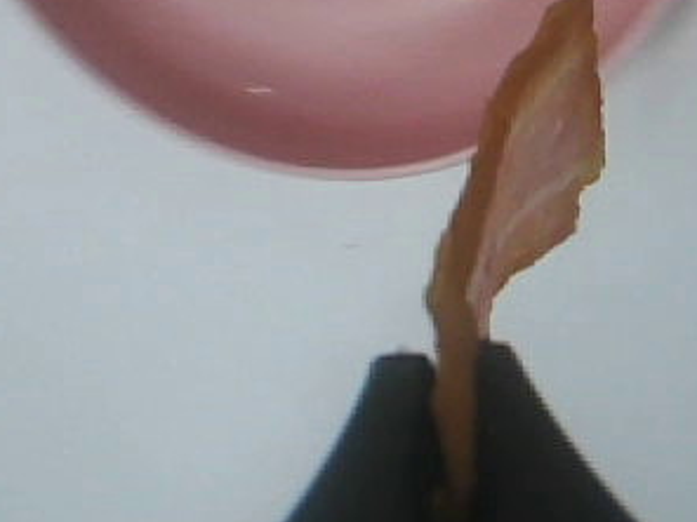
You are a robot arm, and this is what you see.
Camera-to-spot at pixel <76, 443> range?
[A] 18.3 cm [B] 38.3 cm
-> B
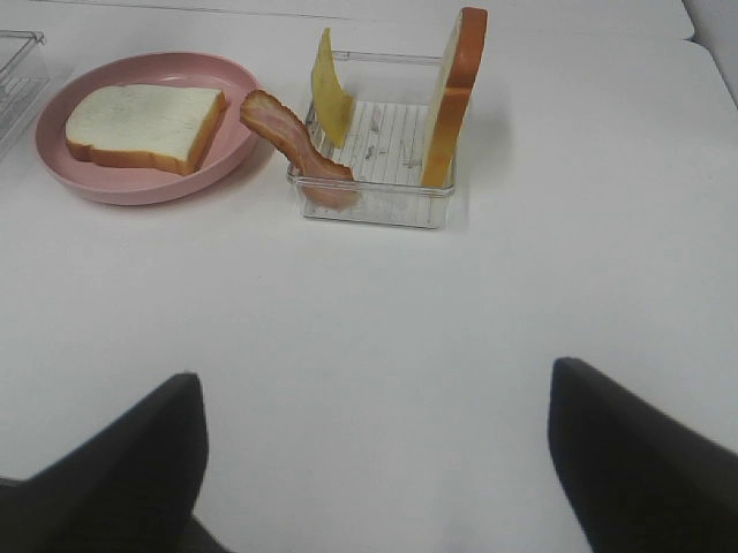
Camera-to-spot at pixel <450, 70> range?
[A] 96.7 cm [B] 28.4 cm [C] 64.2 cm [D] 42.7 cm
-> D
